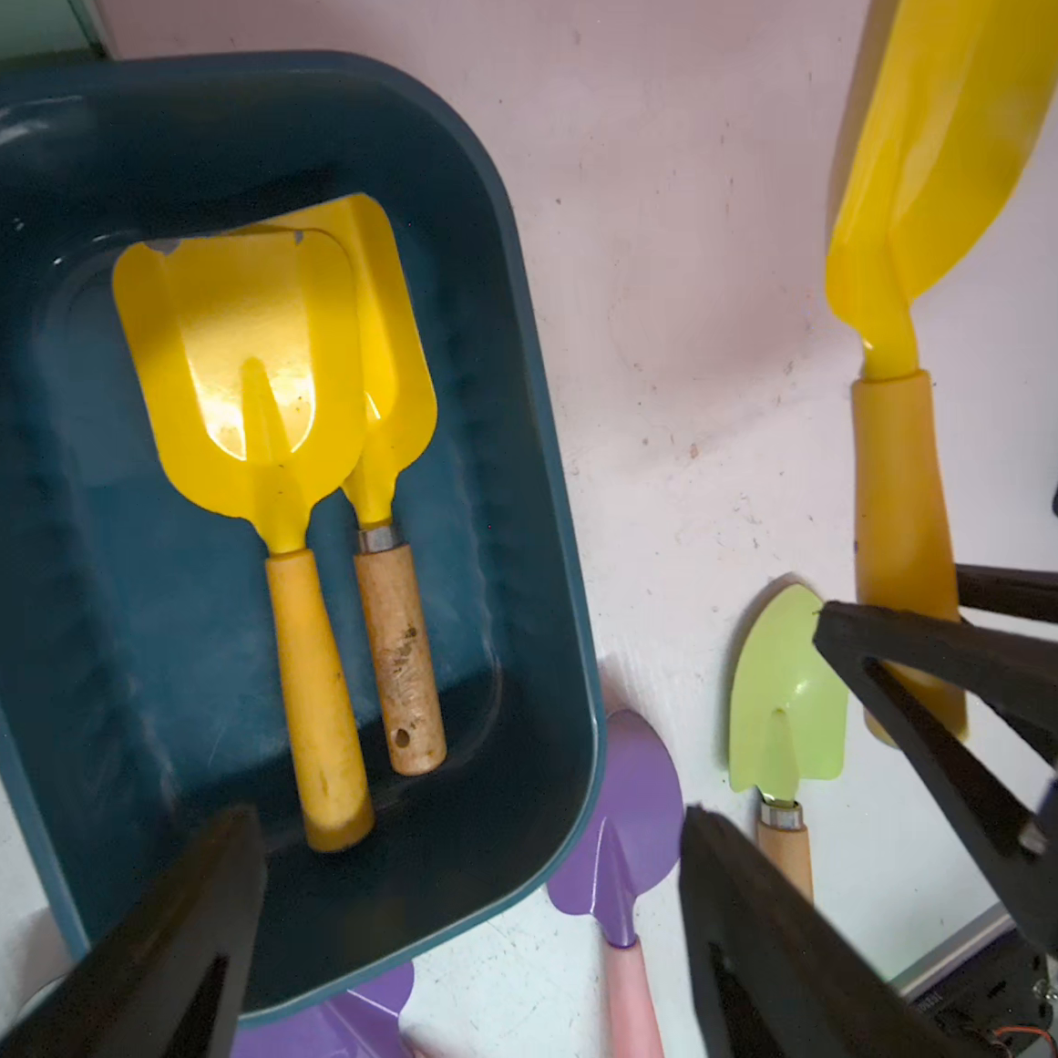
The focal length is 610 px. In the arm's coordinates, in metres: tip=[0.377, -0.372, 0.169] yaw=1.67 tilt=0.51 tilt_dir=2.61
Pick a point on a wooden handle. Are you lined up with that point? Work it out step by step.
Wooden handle: pixel (385, 570)
Where the gripper would land: (343, 618)
Offset right in the picture ≈ 0.012 m
Offset up in the picture ≈ 0.020 m
Picture right, in the arm's axes = (cos(yaw), sin(yaw)) = (cos(1.67), sin(1.67)) = (-0.099, 0.995)
Picture up, in the arm's axes = (-sin(yaw), cos(yaw)) = (-0.995, -0.099)
Move = offset right × picture right + offset up × picture up = 0.012 × (-0.099, 0.995) + 0.020 × (-0.995, -0.099) = (-0.021, 0.010) m
Target = tip + move = (0.377, -0.372) + (-0.021, 0.010) = (0.356, -0.362) m
Length of the move = √((-0.021)² + 0.010²) = 0.023 m
Lined up (within 0.02 m)? 0.023 ≥ 0.02, so no
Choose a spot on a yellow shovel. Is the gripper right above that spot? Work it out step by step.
Yellow shovel: pixel (240, 319)
Where the gripper would land: (343, 618)
Offset right in the picture ≈ -0.033 m
Offset up in the picture ≈ 0.098 m
Picture right, in the arm's axes = (cos(yaw), sin(yaw)) = (cos(1.67), sin(1.67)) = (-0.099, 0.995)
Picture up, in the arm's axes = (-sin(yaw), cos(yaw)) = (-0.995, -0.099)
Move = offset right × picture right + offset up × picture up = -0.033 × (-0.099, 0.995) + 0.098 × (-0.995, -0.099) = (-0.094, -0.043) m
Target = tip + move = (0.377, -0.372) + (-0.094, -0.043) = (0.283, -0.415) m
Length of the move = √((-0.094)² + (-0.043)²) = 0.103 m
Lined up (within 0.02 m)? 0.103 ≥ 0.02, so no
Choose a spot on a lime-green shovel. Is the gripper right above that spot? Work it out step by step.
Lime-green shovel: pixel (786, 691)
Where the gripper would land: (343, 618)
Offset right in the picture ≈ 0.217 m
Offset up in the picture ≈ -0.053 m
Picture right, in the arm's axes = (cos(yaw), sin(yaw)) = (cos(1.67), sin(1.67)) = (-0.099, 0.995)
Picture up, in the arm's axes = (-sin(yaw), cos(yaw)) = (-0.995, -0.099)
Move = offset right × picture right + offset up × picture up = 0.217 × (-0.099, 0.995) + (-0.053) × (-0.995, -0.099) = (0.031, 0.221) m
Target = tip + move = (0.377, -0.372) + (0.031, 0.221) = (0.408, -0.151) m
Length of the move = √(0.031² + 0.221²) = 0.223 m
Lined up (within 0.02 m)? 0.223 ≥ 0.02, so no
